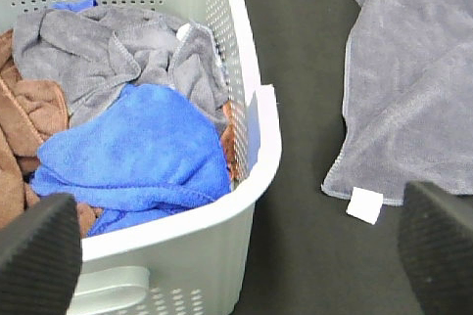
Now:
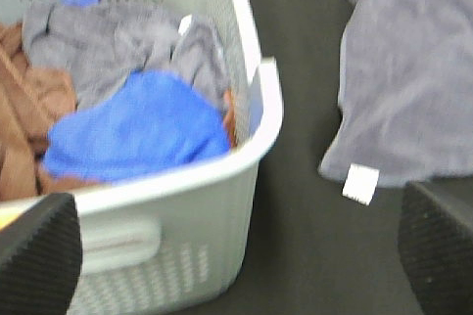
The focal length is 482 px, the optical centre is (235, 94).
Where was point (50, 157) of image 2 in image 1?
[39, 179]
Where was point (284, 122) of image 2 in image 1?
[285, 138]
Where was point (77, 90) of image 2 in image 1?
[69, 103]
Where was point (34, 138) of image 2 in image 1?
[23, 157]
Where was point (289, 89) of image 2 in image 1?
[291, 99]
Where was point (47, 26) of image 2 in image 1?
[39, 35]
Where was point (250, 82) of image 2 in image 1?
[248, 105]
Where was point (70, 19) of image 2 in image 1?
[64, 26]
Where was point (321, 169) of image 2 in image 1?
[324, 187]
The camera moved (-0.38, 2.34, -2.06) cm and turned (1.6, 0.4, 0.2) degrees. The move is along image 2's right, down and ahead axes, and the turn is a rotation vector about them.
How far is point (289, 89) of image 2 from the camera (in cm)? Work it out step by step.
Same point in image 1: (291, 99)
Lens distortion: small
Without the rotation = (291, 99) rotated by (-1.6, -0.4, -0.2) degrees = (288, 112)
Parallax in y = 112 - 89 = 23 px
Pixels from centre = 112 - 94 = 18 px
Depth = (focal length * move down - pixels from centre * move ahead) / parallax = (482 * 2.34 - 18 * (-2.06)) / 23 = (1127.88 - (-37.08)) / 23 = 1164.96 / 23 = 50.7 cm
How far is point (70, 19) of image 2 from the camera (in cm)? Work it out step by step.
Same point in image 1: (64, 26)
Lens distortion: small
Without the rotation = (64, 26) rotated by (-1.6, -0.4, -0.2) degrees = (61, 40)
Parallax in y = 40 - 19 = 21 px
Pixels from centre = 40 - 94 = -54 px
Depth = (focal length * move down - pixels from centre * move ahead) / parallax = (482 * 2.34 - (-54) * (-2.06)) / 21 = (1127.88 - 111.24) / 21 = 1016.64 / 21 = 48.4 cm
